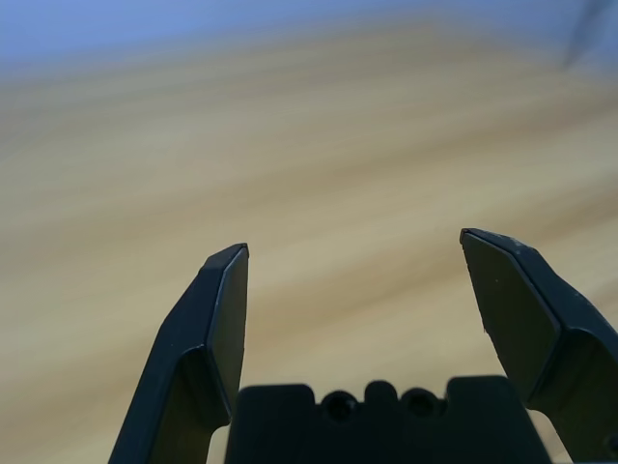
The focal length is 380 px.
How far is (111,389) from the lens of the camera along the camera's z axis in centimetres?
24.5

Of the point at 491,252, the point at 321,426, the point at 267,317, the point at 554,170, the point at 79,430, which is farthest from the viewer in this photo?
the point at 554,170

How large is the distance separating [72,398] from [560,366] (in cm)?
26.8

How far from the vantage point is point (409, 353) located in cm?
28.7

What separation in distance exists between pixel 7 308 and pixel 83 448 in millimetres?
135

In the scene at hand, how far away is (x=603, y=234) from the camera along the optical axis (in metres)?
0.380

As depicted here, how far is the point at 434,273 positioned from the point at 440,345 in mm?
73

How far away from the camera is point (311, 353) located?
285mm

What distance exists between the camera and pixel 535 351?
87 millimetres

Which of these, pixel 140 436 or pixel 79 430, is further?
pixel 79 430

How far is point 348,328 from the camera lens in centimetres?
30.3

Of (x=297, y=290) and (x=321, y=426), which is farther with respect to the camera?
(x=297, y=290)

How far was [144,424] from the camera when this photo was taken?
6.4cm

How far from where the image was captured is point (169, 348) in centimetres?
7.8

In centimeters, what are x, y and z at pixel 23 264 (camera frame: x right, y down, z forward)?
(-23.7, 2.5, 31.5)

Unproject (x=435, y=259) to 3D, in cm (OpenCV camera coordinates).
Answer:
(11.8, 2.4, 35.6)

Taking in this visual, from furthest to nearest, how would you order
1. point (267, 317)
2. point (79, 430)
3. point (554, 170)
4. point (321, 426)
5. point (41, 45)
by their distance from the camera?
point (41, 45)
point (554, 170)
point (267, 317)
point (79, 430)
point (321, 426)

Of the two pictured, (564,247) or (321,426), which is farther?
(564,247)

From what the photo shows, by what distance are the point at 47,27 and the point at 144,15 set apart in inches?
5.78

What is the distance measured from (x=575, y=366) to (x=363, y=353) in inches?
8.53

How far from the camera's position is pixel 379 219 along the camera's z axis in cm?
39.3

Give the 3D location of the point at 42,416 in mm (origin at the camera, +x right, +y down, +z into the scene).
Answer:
(-162, 111, 231)
